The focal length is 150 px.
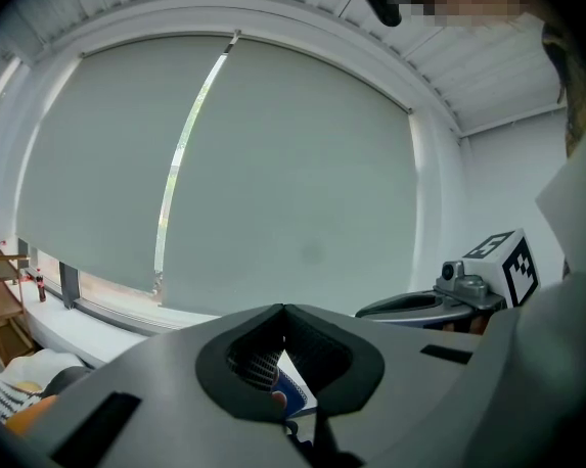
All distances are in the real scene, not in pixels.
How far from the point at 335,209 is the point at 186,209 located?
763 millimetres

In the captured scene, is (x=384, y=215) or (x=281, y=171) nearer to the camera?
(x=281, y=171)

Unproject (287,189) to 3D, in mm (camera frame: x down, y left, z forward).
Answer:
(-224, 24, 754)

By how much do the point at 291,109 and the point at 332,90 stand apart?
1.423 ft

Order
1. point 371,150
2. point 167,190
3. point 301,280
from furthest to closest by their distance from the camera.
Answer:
point 371,150 > point 301,280 > point 167,190

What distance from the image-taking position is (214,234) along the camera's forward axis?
0.64 meters

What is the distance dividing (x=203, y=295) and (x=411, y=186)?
1669mm

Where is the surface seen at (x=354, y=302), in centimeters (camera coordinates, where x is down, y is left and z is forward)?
(44.3, -39.7, 92.2)

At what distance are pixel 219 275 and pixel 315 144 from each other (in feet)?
2.82

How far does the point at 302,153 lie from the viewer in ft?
2.55

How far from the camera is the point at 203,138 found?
604 mm

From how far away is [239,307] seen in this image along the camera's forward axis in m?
0.69

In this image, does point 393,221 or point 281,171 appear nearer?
point 281,171

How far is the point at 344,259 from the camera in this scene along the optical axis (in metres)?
0.88

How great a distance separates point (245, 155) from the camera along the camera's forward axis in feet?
2.23

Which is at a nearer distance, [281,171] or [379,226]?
[281,171]

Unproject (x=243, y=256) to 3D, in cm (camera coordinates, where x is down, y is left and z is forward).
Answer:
(10.8, 22.7, 69.0)

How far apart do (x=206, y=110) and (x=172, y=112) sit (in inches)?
7.35

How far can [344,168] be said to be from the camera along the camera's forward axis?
0.87 meters

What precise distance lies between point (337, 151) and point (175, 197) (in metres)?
0.92

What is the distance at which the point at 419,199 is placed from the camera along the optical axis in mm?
1170

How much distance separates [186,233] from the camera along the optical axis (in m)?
0.60

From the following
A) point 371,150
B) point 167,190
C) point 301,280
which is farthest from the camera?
point 371,150
